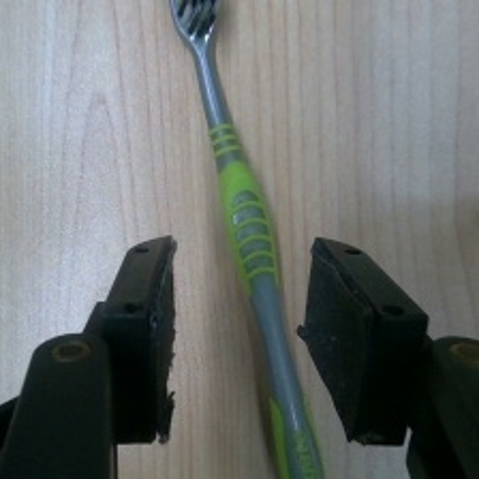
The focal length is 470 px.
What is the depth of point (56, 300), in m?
0.147
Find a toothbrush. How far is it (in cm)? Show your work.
Location: (246, 225)
Edges: (234, 259), (276, 250)
Size in pixels = √((276 − 234)² + (259 − 250)²) = 43 px
Physical size ≈ 1.2 cm
Depth = focal length × physical size / size in pixels = 470 × 1.2 / 43 = 13.1 cm
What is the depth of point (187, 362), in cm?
14.6
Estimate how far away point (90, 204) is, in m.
0.145
